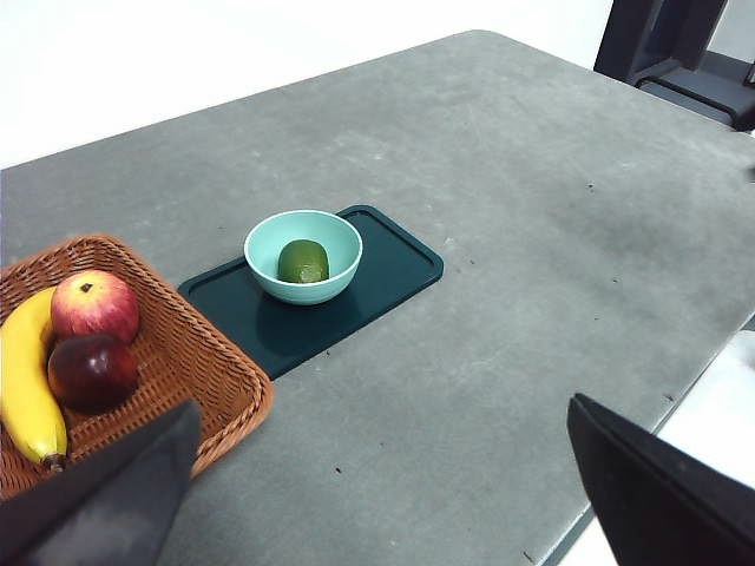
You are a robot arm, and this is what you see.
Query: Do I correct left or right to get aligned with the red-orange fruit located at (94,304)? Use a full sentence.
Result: To grasp the red-orange fruit located at (94,304), the jaws have to slide left.
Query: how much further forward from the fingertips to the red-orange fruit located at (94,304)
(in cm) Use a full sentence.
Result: The approach-axis offset between the TCP and the red-orange fruit located at (94,304) is 31.6 centimeters.
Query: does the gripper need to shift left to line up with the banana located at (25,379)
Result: Yep
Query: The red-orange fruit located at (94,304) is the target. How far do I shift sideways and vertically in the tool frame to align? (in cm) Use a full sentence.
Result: In the gripper frame, pointing the fingers straight at the red-orange fruit located at (94,304) calls for a shift of 24.8 centimeters to the left and 10.6 centimeters down.
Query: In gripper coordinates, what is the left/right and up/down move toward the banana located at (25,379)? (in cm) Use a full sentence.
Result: The sideways and vertical offset from the gripper's axis to the banana located at (25,379) is 28.8 centimeters to the left and 15.0 centimeters down.
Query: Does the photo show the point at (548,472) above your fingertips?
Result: Nope.
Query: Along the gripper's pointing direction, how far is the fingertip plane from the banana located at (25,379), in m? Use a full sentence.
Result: The forward distance from the fingertips along the gripper's axis to the banana located at (25,379) is 0.270 meters.
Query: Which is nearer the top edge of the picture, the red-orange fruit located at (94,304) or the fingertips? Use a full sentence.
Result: The red-orange fruit located at (94,304) is closer to the top edge than the fingertips.
